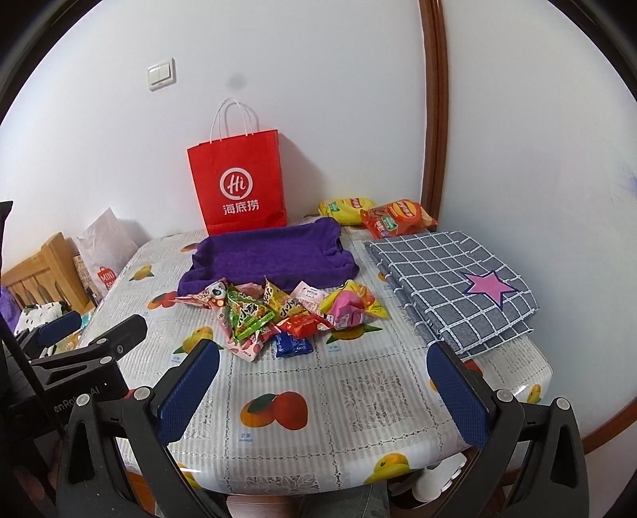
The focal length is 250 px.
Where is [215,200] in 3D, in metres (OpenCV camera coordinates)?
(-0.277, -0.182, 0.570)

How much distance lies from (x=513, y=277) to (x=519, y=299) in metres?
0.071

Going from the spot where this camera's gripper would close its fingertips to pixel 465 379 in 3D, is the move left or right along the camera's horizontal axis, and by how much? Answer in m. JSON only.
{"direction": "right", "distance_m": 0.052}

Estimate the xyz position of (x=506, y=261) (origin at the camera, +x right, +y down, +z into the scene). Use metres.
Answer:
(0.455, -0.025, 0.489)

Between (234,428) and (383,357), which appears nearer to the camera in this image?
(234,428)

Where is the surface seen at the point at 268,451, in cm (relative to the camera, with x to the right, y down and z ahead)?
(-6.2, 20.0, 21.5)

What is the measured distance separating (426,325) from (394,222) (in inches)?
12.23

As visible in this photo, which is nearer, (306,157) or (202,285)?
(202,285)

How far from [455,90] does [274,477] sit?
35.57 inches

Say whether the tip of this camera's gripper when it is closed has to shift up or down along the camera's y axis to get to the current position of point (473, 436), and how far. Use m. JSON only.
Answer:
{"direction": "down", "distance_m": 0.020}

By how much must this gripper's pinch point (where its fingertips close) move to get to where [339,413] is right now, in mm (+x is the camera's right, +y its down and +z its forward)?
(17, 130, 127)

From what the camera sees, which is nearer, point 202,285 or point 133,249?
point 202,285

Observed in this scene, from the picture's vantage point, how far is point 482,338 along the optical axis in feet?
0.959

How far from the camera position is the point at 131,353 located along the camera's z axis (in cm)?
31.6

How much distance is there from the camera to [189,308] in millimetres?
417

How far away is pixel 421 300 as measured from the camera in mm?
362

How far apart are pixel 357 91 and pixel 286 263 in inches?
20.54

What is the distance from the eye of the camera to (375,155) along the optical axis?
0.678 metres

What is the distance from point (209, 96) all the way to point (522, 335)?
0.899 meters

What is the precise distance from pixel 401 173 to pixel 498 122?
372 millimetres

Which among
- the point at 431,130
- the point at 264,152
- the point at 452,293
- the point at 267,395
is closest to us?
the point at 267,395

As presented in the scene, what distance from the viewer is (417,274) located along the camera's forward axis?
42.4cm

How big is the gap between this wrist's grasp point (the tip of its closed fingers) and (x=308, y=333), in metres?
0.207

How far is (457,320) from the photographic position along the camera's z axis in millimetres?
318

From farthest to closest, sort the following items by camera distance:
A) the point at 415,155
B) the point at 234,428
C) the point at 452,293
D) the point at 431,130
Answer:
the point at 415,155 → the point at 431,130 → the point at 452,293 → the point at 234,428

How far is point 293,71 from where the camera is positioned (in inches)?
19.42

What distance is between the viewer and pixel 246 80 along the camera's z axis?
486 mm
